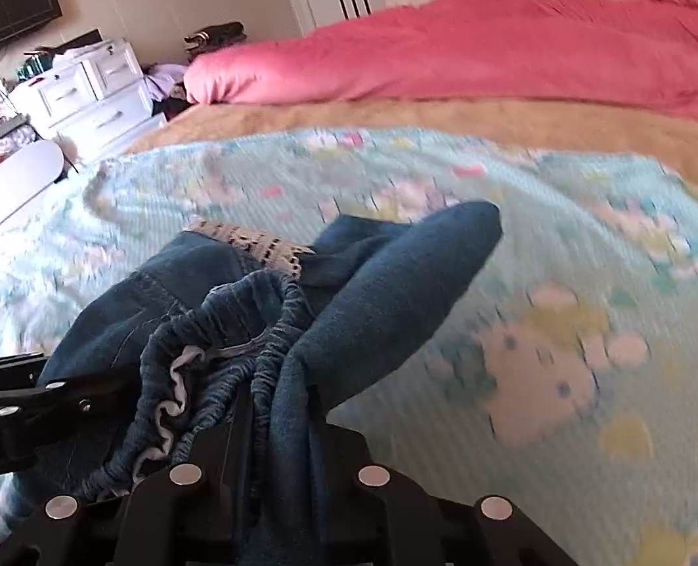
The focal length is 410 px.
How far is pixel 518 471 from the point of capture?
0.162 metres

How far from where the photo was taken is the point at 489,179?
362 mm

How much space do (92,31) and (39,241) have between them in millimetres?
1486

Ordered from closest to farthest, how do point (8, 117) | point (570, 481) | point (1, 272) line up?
point (570, 481) → point (1, 272) → point (8, 117)

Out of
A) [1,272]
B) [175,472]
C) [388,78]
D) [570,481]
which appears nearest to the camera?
[175,472]

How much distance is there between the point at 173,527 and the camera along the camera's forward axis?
5.7cm

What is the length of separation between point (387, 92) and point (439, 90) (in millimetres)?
92

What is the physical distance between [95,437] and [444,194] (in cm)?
33.3

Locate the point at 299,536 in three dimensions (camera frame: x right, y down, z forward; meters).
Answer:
(-0.012, 0.073, 0.099)

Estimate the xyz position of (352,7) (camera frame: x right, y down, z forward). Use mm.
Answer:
(135, -2256, 2758)

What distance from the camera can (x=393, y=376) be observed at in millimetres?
224

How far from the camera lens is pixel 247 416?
9.9 centimetres

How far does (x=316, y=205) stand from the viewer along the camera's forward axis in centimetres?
38.9

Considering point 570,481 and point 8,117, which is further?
point 8,117

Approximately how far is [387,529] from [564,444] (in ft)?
0.481

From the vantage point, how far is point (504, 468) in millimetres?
166

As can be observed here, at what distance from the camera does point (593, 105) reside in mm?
510

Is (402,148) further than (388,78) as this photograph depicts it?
No

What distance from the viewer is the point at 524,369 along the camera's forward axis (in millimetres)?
207

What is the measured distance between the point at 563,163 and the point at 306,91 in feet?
1.620

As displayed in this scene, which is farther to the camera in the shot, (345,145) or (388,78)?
(388,78)

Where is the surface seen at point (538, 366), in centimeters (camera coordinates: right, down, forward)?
(10.8, 4.5, 20.5)

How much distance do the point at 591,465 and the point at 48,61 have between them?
190.2 cm
